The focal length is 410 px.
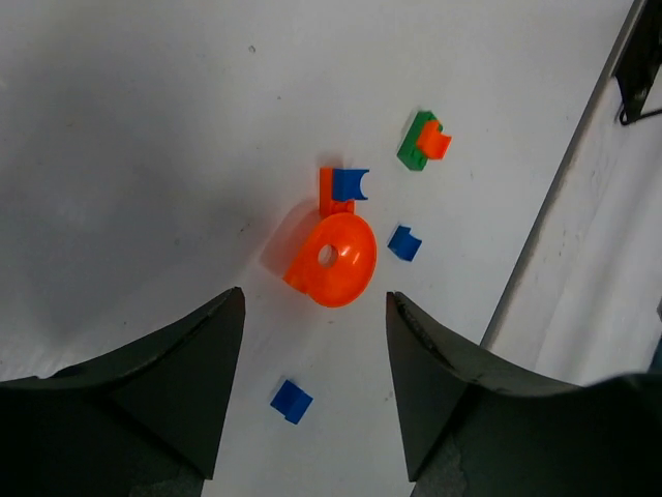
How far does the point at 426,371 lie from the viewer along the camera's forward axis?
8.9 centimetres

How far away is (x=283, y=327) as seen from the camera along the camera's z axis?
0.21 metres

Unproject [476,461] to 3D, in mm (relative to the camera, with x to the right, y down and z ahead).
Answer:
(23, 33, 62)

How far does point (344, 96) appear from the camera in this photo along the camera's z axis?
0.20 m

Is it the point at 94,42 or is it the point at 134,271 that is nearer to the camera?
the point at 94,42

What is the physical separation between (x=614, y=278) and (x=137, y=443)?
0.65 m

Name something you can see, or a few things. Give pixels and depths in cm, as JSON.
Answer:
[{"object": "dish", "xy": [333, 259], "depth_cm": 20.1}]

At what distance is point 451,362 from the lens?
0.271ft

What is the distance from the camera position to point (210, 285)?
17.9 centimetres

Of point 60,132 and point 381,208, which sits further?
point 381,208

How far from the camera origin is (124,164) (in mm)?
149

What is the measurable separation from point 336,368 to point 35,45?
19.8cm

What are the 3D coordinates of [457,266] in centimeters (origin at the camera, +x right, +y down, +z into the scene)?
(9.3, 1.1, 29.5)

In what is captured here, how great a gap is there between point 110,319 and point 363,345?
144mm

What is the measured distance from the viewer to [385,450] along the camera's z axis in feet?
0.93

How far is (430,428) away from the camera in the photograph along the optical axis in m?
0.09

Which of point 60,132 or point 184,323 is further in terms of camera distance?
point 60,132

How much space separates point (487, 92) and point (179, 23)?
211 millimetres
